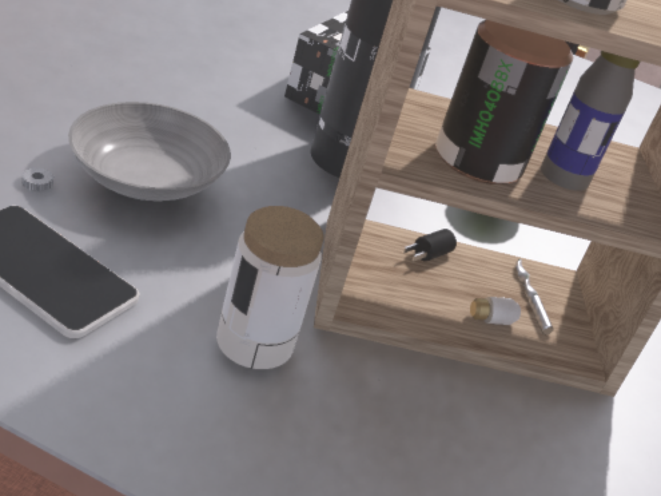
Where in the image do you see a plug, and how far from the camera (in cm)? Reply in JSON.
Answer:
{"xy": [496, 310], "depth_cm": 76.5}

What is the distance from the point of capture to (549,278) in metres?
0.858

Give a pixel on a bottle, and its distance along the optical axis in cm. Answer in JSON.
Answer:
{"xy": [590, 122], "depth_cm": 66.3}

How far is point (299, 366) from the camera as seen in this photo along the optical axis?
0.702 metres

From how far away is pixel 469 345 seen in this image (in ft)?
2.462

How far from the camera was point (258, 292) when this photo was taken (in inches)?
25.05

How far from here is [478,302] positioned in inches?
30.18

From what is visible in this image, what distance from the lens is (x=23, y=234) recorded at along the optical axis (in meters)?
0.732

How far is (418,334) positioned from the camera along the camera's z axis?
2.446 ft

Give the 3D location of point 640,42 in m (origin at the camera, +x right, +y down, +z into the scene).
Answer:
(0.206, -0.136, 0.573)

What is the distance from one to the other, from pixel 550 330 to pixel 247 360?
0.920ft

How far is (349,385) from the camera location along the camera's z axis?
69.9 cm

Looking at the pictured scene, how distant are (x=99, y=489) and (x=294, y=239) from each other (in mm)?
209

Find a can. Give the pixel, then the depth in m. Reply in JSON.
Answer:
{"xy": [502, 102], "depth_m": 0.628}

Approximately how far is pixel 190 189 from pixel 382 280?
0.626 feet

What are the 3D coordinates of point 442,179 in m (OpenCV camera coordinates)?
(0.085, -0.051, 0.662)
